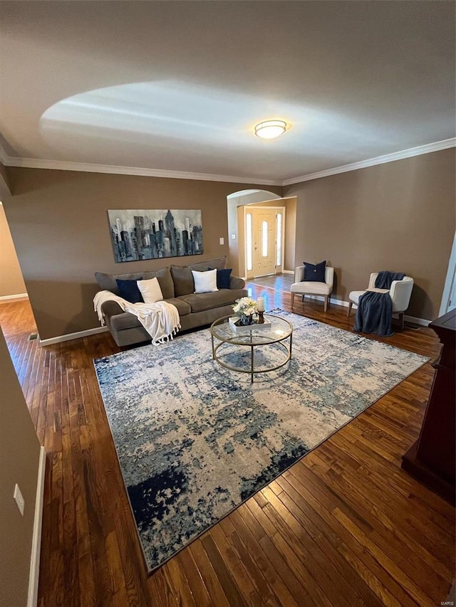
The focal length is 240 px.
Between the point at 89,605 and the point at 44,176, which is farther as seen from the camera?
the point at 44,176

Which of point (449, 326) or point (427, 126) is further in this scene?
point (427, 126)

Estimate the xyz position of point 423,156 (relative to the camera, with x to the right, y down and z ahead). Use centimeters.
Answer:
(270, -203, 334)

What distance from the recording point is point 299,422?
1.93m

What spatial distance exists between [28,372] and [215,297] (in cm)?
257

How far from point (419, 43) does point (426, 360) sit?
8.95 ft

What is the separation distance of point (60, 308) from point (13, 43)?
3084mm

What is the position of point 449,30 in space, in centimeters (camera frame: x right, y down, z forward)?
(115, -143, 126)

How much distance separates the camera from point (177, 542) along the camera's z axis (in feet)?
4.00

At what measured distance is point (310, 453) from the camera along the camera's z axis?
1.67 meters

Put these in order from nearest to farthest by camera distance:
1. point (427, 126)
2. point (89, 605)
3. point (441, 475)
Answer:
point (89, 605) < point (441, 475) < point (427, 126)

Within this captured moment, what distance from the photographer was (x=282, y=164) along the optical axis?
3914mm

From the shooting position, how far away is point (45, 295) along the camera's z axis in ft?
11.4

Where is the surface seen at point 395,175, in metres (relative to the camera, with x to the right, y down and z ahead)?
(2.54, -1.95, 3.68)

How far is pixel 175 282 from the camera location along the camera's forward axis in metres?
4.11

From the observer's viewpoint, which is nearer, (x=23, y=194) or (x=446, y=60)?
(x=446, y=60)

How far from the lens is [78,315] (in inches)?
147

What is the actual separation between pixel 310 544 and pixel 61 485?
1.50 meters

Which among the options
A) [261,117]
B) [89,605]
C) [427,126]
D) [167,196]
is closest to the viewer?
[89,605]

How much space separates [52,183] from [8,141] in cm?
82

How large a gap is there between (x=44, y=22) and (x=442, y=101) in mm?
2795

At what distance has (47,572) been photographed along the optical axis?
1124 mm

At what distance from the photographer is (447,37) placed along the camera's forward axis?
1.31 m
